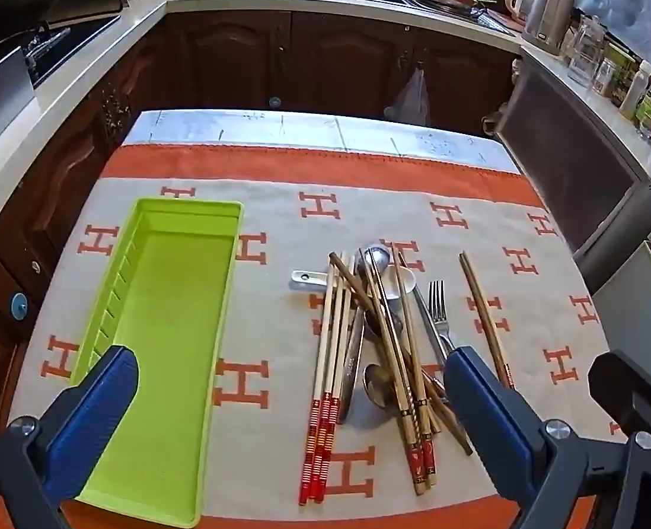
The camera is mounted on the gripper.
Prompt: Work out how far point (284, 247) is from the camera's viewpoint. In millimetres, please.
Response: 393 mm.

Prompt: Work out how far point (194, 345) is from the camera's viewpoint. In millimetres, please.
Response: 308 mm.

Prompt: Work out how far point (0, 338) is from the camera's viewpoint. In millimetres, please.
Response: 314 mm.

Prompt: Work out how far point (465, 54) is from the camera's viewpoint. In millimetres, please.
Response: 930 mm.

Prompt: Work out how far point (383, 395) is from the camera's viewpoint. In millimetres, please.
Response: 306 mm.

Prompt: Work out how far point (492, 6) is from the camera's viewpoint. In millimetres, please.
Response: 1057 mm.

